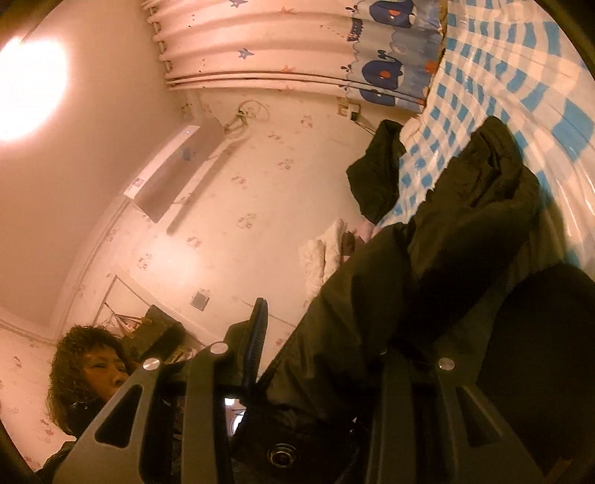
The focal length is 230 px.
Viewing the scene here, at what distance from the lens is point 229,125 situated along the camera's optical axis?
5.657 ft

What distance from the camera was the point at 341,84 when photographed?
41.27 inches

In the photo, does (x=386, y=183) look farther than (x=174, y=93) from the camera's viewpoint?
No

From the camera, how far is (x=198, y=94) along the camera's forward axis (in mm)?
1593

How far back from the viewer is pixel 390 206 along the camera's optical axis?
43.68 inches

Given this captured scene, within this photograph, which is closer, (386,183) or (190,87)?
(386,183)

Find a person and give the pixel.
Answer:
(89, 372)

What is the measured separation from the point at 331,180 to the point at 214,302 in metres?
1.04

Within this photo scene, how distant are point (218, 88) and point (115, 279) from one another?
1.70 meters

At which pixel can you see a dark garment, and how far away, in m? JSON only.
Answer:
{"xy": [376, 171], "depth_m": 1.161}

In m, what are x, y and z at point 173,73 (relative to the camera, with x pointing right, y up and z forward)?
(-1.054, 1.471, 1.267)

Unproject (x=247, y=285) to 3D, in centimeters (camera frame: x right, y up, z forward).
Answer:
(-26.8, -18.3, 114.0)

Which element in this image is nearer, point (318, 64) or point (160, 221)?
point (318, 64)

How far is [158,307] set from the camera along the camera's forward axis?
107.1 centimetres

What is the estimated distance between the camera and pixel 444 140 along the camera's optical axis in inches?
26.82

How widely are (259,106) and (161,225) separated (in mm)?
1193

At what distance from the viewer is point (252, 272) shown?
3.841 feet

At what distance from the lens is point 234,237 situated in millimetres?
1273

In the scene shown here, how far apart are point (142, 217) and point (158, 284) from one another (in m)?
0.60
